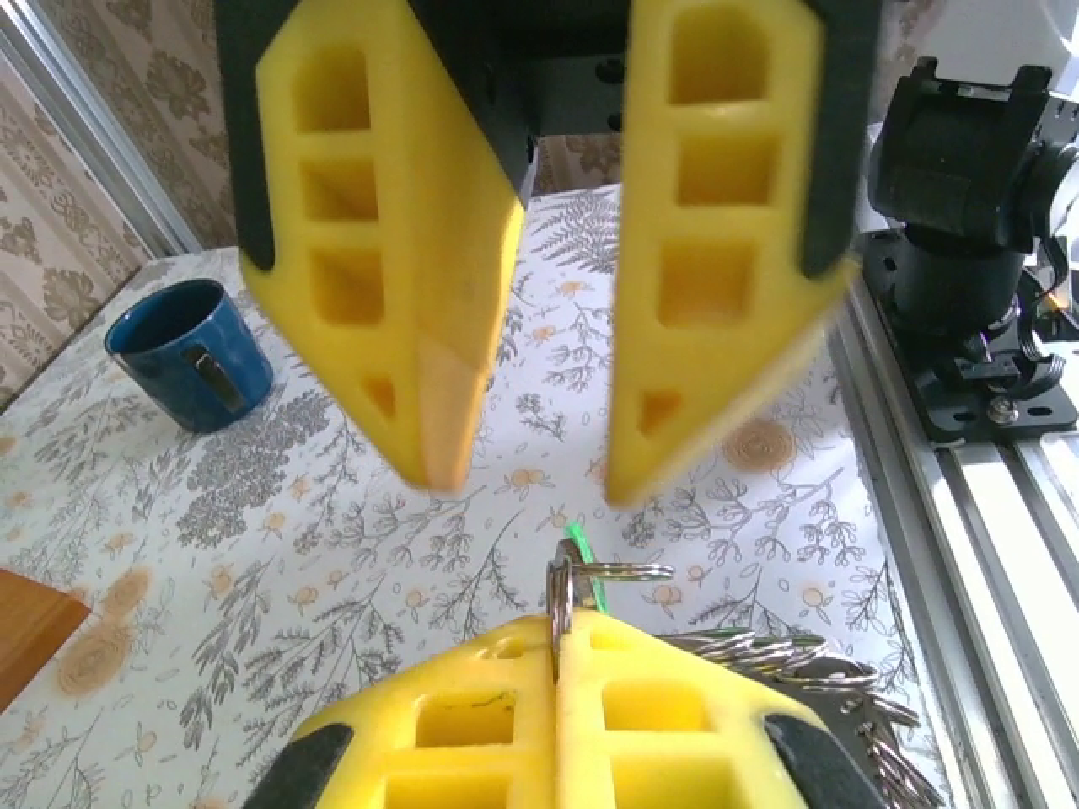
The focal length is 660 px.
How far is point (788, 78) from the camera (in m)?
0.067
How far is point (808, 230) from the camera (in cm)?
6.9
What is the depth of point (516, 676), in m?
0.073
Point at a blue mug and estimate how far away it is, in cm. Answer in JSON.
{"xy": [182, 351], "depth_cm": 44.3}
